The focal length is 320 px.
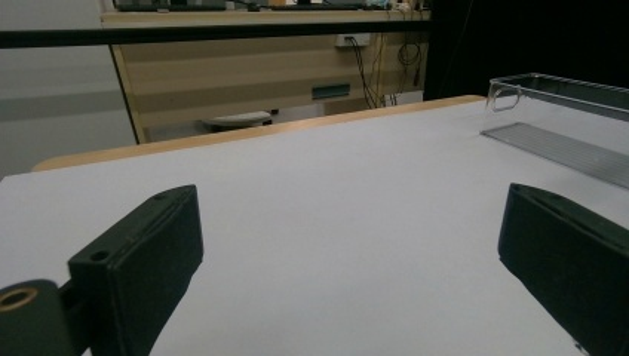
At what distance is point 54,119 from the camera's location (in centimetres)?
116.8

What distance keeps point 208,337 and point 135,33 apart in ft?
3.284

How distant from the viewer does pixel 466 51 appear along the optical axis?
1317 millimetres

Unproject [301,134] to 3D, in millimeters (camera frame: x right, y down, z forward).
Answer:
(-18, -61, 446)

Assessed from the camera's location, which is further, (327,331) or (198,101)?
(198,101)

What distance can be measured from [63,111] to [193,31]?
61.9 cm

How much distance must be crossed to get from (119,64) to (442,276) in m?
1.376

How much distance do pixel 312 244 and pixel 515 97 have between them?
324 mm

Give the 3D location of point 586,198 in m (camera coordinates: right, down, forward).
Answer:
(0.255, 0.019, 0.300)

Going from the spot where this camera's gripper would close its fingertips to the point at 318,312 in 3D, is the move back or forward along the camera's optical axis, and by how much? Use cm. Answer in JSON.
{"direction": "forward", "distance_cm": 7.6}

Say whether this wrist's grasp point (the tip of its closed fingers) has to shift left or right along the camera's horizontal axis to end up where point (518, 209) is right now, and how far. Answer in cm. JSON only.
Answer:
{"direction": "right", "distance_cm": 4.4}

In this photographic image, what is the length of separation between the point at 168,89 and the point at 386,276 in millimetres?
1351

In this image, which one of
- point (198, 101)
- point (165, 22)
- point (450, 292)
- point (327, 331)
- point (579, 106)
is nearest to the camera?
point (327, 331)

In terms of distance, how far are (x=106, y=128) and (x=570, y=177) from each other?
143.9 centimetres

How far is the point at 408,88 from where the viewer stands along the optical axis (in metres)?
1.795

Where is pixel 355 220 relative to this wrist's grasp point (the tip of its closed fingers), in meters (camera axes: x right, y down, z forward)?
(0.024, 0.028, 0.156)

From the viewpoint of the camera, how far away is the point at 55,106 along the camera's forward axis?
115.2cm

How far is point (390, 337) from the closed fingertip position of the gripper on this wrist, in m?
0.105

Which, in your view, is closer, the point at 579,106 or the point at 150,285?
the point at 150,285

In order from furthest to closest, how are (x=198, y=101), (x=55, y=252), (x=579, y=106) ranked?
(x=198, y=101) > (x=579, y=106) > (x=55, y=252)

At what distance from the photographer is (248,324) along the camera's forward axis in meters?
0.183

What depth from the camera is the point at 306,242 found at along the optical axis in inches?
9.69

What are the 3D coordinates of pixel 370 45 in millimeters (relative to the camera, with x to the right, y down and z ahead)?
(271, -657, 1586)

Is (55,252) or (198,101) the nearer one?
(55,252)

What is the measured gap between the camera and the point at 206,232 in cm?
25.8

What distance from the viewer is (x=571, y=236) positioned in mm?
70

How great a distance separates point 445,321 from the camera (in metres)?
0.183
